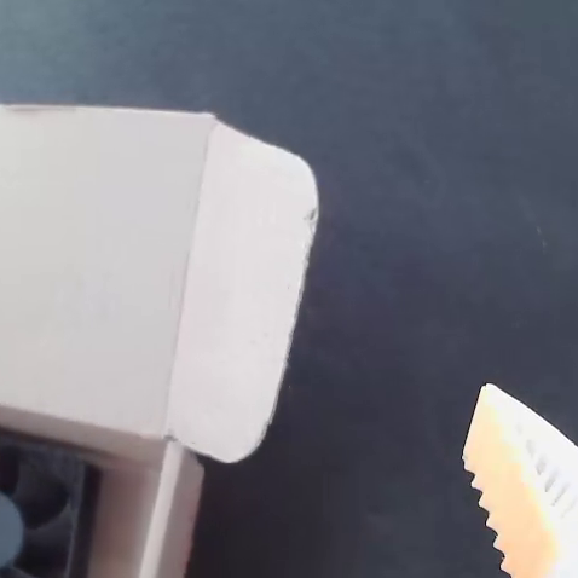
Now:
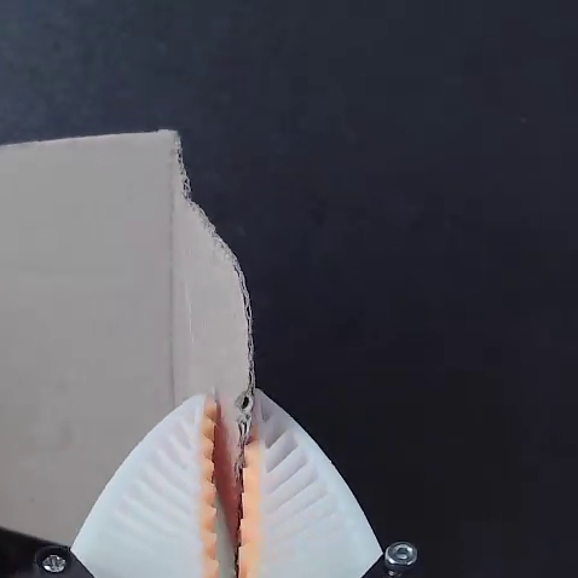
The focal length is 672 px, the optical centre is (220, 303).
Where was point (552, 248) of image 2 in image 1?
[439, 279]
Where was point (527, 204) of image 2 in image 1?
[423, 247]
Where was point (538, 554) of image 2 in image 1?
[426, 510]
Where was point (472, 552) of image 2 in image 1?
[369, 503]
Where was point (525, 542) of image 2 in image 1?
[414, 499]
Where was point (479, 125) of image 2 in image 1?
[391, 187]
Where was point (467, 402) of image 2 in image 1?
[366, 384]
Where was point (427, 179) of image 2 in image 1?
[346, 221]
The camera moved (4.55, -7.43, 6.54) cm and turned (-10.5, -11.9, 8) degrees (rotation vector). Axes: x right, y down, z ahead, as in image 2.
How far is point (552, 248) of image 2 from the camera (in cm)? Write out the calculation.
Match in image 1: (439, 279)
Lens distortion: too large to triangulate
Depth by eye ~ 25.2 cm
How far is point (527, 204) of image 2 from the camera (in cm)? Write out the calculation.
Match in image 1: (423, 247)
Lens distortion: too large to triangulate
Depth by eye ~ 25.9 cm
